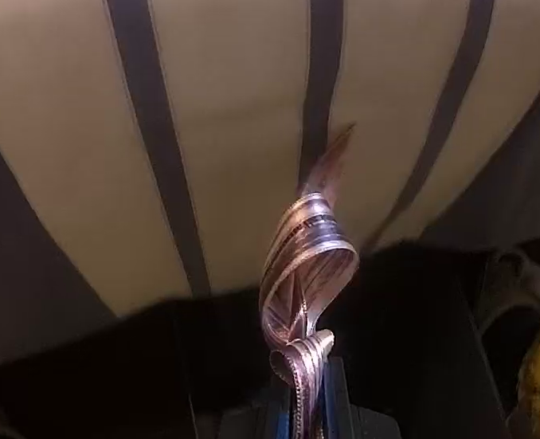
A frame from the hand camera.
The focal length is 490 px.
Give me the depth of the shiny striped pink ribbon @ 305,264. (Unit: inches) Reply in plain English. The camera is 4.8 inches from the shiny striped pink ribbon @ 305,264.
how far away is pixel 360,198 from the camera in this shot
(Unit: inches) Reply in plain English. 8.5 inches from the camera.
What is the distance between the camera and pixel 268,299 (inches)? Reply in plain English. That's 5.0 inches.
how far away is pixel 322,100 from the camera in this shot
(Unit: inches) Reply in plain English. 6.1 inches or so.
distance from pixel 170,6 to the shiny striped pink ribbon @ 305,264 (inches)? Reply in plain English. roughly 2.9 inches
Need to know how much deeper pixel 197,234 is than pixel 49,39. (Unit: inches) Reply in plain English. Around 3.4 inches deeper.
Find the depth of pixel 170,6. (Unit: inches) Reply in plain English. 4.5 inches, roughly.
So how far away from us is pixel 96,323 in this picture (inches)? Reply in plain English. 9.4 inches.
